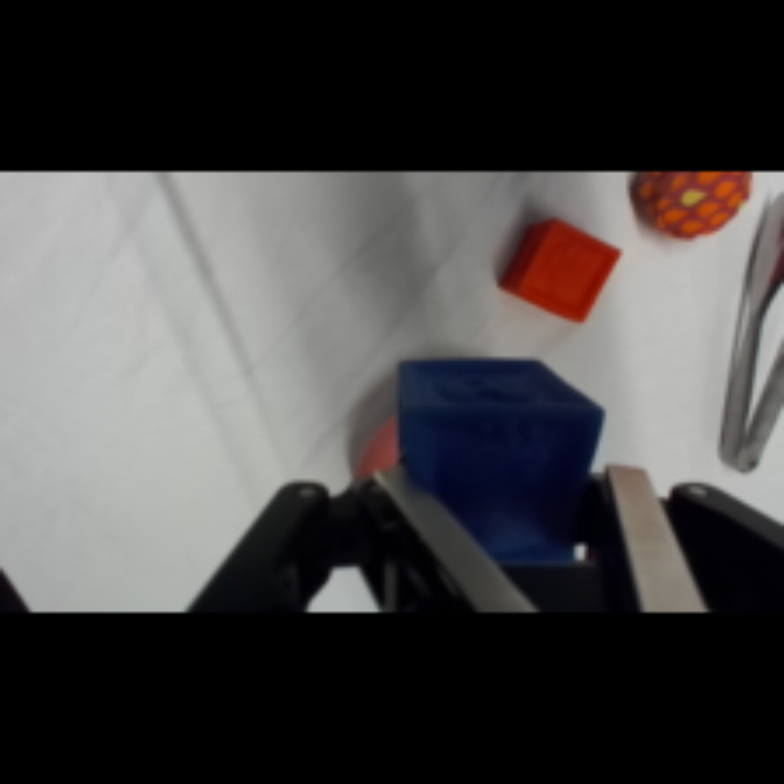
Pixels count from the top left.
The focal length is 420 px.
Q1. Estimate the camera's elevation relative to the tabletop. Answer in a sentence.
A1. The camera is at 360 mm.

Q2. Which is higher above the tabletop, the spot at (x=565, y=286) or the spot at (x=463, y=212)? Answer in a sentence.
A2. The spot at (x=565, y=286) is higher.

